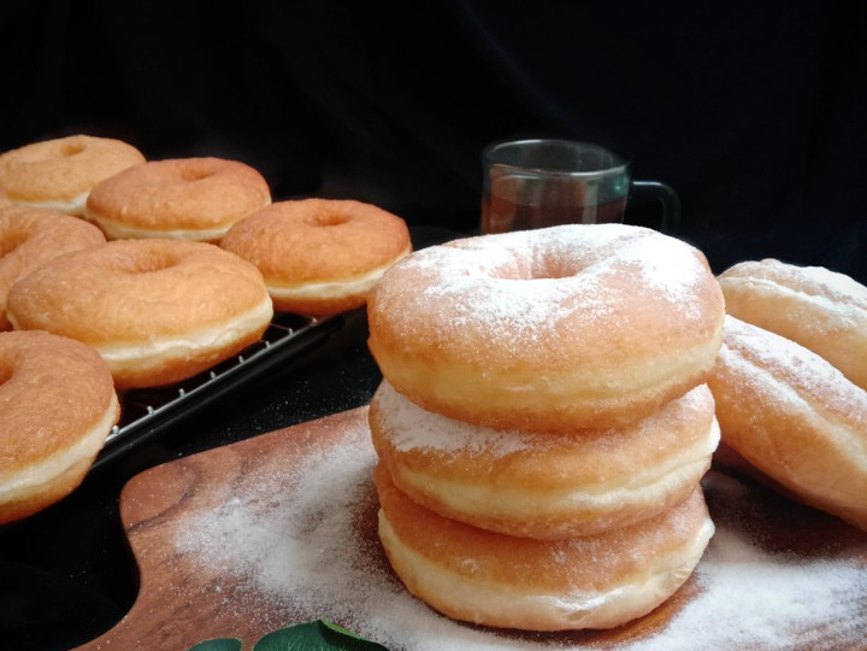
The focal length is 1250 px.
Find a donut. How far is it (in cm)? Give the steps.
Pixel: (548, 326)
Edges: (370, 335), (724, 314)
Apparent size = sqrt((724 - 370)^2 + (335 - 314)^2) = 355 px
Real size ≈ 9.8 cm
Distance from the camera = focal length * real size / apparent size = 1250 * 9.8 / 355 = 34.5 cm
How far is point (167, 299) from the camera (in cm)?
48.8
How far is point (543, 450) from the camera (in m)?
0.349
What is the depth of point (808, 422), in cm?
37.8
